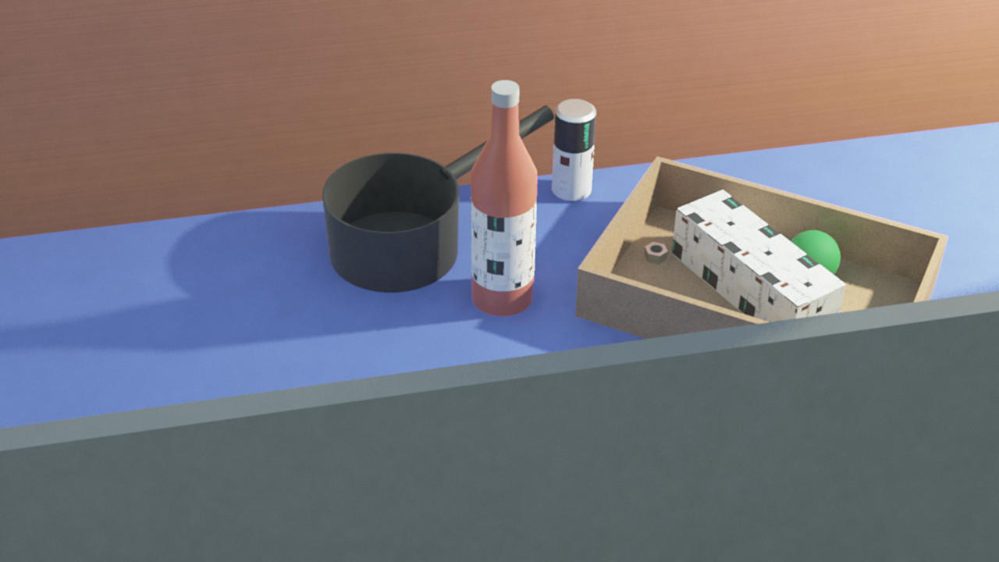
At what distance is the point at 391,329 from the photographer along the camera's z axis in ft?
5.582

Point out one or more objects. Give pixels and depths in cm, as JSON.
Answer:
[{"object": "can", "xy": [573, 150], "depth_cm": 184.5}, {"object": "bottle", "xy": [503, 212], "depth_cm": 162.2}]

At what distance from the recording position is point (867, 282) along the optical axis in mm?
1773

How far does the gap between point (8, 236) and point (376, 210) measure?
549 millimetres

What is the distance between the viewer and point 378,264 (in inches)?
67.92

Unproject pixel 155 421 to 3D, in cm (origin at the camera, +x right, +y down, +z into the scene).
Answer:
(-21.5, 8.8, 88.7)

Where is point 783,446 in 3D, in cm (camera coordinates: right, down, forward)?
(20.4, 11.9, 101.9)

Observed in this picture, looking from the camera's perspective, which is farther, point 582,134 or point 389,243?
point 582,134

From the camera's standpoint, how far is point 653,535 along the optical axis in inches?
41.44

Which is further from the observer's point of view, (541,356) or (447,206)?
(447,206)

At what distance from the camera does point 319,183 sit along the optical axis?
6.748ft

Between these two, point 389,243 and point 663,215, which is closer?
point 389,243

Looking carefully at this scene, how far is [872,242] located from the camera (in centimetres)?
177.4

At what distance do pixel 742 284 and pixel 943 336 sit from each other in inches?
28.50

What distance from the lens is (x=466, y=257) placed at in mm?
1809

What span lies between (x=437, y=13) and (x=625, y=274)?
452 mm

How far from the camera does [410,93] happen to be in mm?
1993

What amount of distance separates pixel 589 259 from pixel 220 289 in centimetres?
45.9
